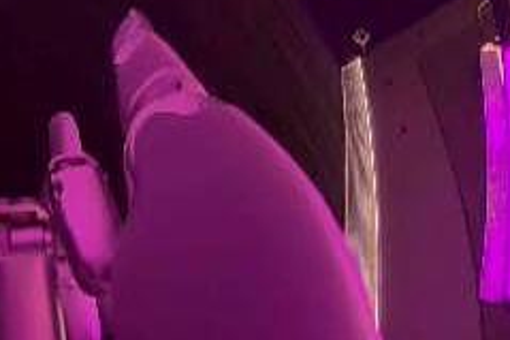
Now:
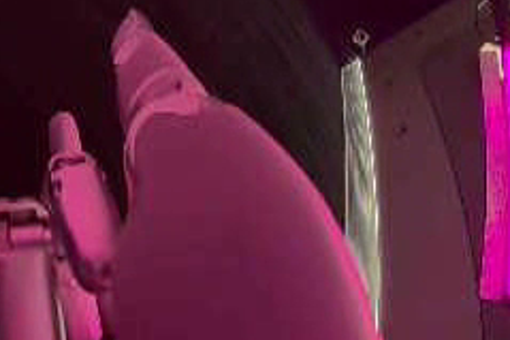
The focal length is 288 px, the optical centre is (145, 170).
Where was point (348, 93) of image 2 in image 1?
[348, 91]
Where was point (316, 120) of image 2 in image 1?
[316, 120]
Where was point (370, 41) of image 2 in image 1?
[370, 40]
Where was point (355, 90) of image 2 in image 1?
[355, 89]
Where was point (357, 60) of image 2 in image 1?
[357, 59]
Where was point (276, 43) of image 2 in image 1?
[275, 43]
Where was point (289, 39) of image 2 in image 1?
[288, 38]
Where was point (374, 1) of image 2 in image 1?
[374, 0]
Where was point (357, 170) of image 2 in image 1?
[357, 168]
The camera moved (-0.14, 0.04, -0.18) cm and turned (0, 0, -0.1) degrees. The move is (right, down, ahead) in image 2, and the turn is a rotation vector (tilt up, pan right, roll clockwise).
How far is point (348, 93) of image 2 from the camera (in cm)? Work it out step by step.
In image 1: (348, 91)
Lens distortion: too large to triangulate
Depth by eye ≈ 196.1 cm
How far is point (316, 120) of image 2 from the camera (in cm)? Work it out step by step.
In image 1: (316, 120)
Lens distortion: too large to triangulate
Depth by eye ≈ 156.4 cm
